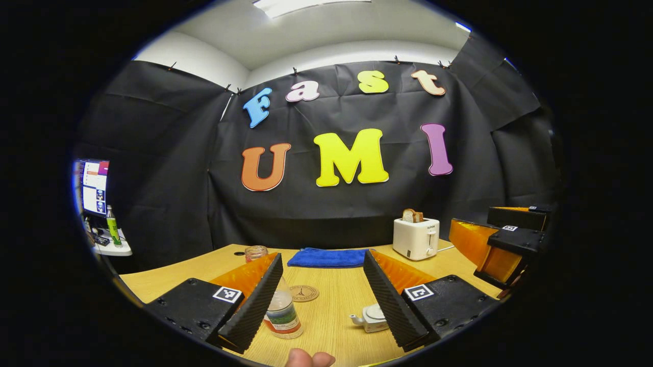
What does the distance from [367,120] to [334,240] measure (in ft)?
2.216

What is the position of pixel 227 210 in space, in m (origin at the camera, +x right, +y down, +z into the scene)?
(-0.540, 0.146, 0.776)

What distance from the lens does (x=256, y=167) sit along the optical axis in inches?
31.29

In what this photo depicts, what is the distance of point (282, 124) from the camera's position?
82.5 centimetres

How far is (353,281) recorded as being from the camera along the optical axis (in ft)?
1.223

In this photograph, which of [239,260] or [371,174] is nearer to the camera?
[239,260]

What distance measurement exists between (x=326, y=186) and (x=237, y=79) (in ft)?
5.012

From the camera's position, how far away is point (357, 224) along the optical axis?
678mm

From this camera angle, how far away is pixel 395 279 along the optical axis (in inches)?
3.41

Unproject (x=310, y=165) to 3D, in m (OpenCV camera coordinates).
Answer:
(-0.068, -0.111, 0.746)

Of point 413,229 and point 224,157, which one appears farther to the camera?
point 224,157

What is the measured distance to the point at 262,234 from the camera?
0.734m

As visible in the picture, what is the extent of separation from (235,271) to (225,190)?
842 millimetres

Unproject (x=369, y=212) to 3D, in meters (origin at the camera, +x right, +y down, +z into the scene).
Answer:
(0.189, 0.126, 0.675)

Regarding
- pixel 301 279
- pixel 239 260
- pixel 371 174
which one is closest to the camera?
pixel 301 279

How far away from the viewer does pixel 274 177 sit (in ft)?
2.516

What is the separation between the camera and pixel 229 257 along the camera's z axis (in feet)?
1.772

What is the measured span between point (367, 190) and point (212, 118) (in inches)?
43.45

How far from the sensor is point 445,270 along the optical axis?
0.311 meters

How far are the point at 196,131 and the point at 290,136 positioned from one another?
623 mm

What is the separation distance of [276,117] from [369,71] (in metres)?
0.715

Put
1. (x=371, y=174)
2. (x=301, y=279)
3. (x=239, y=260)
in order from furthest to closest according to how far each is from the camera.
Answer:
1. (x=371, y=174)
2. (x=239, y=260)
3. (x=301, y=279)

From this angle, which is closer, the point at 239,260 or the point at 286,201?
the point at 239,260
